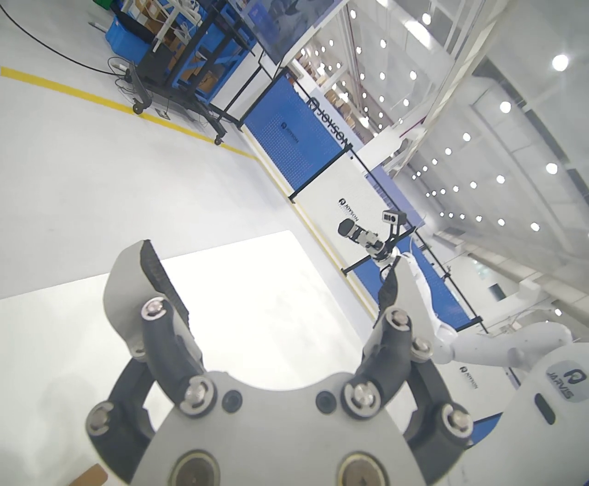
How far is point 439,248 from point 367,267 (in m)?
4.080

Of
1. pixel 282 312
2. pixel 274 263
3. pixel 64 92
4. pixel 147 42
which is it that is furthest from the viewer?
pixel 147 42

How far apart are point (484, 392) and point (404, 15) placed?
19.962ft

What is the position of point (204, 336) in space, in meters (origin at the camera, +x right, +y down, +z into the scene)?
(-0.129, 0.152, 0.370)

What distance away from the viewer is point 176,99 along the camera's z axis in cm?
205.8

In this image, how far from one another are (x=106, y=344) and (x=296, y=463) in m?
0.306

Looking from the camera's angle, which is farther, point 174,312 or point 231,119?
point 231,119

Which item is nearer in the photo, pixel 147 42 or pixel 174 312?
pixel 174 312

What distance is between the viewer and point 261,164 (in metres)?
3.479

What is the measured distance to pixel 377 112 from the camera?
5571 mm

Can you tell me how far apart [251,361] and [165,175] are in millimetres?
1522

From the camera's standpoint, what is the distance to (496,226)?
17.135ft

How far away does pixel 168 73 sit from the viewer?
1.988 meters

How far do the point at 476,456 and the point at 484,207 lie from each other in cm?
688.3

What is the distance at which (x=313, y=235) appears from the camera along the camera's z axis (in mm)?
3376

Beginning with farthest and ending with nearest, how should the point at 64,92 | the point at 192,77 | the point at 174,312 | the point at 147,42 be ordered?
the point at 192,77, the point at 147,42, the point at 64,92, the point at 174,312

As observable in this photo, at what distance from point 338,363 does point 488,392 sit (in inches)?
141.18

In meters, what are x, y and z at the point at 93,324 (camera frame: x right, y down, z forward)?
(-0.227, 0.093, 0.255)

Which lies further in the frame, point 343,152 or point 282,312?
point 343,152

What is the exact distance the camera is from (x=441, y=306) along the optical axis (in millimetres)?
2865

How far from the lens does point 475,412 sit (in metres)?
2.714

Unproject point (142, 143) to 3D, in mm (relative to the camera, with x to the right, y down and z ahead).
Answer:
(-995, -745, 1539)

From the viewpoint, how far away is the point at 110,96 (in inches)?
60.94
